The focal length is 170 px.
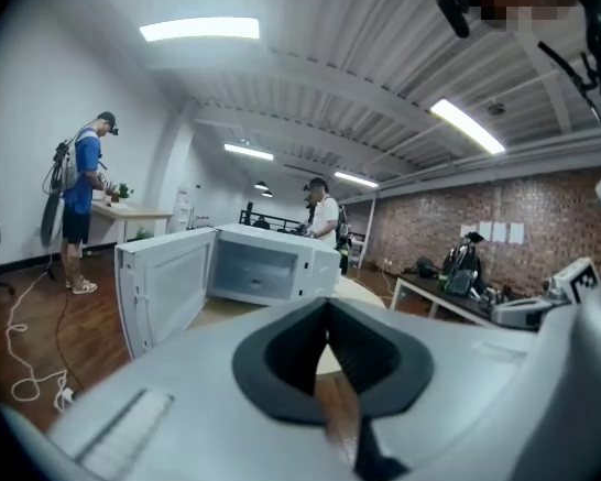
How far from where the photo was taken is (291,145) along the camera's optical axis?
3630mm

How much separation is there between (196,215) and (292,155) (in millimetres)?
3054

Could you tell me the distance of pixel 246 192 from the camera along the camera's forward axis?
16.037ft

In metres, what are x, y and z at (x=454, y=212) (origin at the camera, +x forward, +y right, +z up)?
(2.135, 2.658, 0.403)

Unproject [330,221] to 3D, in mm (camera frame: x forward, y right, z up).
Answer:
(1524, 284, 175)

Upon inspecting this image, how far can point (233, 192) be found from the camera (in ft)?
16.958

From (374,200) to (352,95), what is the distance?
341.7 cm

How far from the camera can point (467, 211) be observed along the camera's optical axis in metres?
1.877

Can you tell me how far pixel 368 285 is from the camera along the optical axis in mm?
2911

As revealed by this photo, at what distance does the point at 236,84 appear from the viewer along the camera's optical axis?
1.729 metres

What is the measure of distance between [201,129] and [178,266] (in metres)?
4.004

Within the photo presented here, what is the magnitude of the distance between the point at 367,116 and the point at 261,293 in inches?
104.92

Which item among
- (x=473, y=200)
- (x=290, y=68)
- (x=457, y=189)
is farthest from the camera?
(x=457, y=189)

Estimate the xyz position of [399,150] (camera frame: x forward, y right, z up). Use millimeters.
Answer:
(2546, 1893, 1724)

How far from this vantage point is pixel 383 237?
4138mm

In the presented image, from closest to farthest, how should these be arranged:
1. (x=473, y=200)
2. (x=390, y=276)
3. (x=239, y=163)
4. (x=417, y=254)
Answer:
1. (x=473, y=200)
2. (x=417, y=254)
3. (x=390, y=276)
4. (x=239, y=163)

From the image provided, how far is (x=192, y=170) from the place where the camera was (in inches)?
128.36

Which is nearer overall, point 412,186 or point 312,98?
point 312,98

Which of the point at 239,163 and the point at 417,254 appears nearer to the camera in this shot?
the point at 417,254

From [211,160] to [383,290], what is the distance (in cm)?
505.7

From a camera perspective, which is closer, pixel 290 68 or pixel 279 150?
pixel 290 68

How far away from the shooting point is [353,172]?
164.66 inches

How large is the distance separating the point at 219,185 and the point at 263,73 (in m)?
3.978
